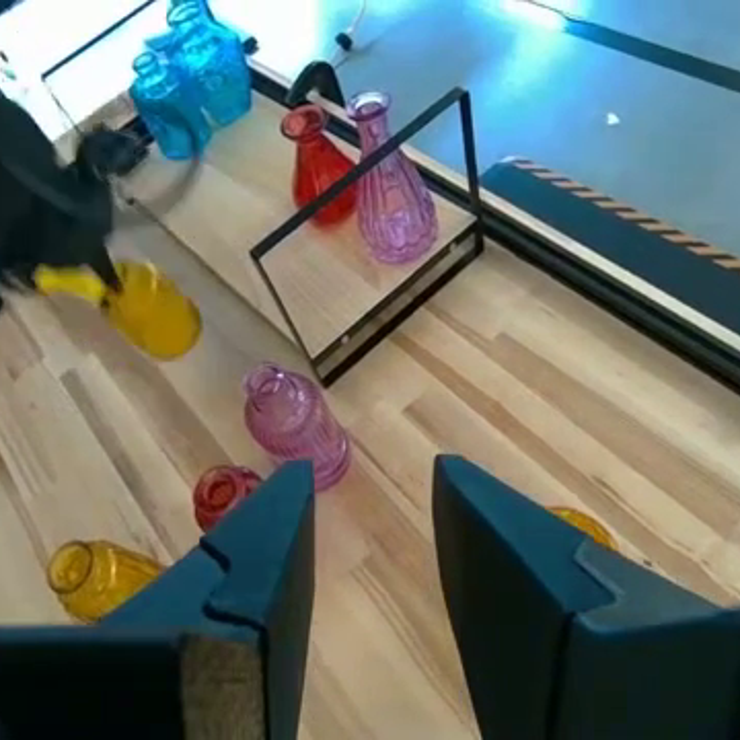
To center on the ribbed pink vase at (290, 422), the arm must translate left.
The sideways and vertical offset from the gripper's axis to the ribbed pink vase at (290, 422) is 0.027 metres left and 0.147 metres down.
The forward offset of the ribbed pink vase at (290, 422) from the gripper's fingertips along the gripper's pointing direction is 0.338 metres.
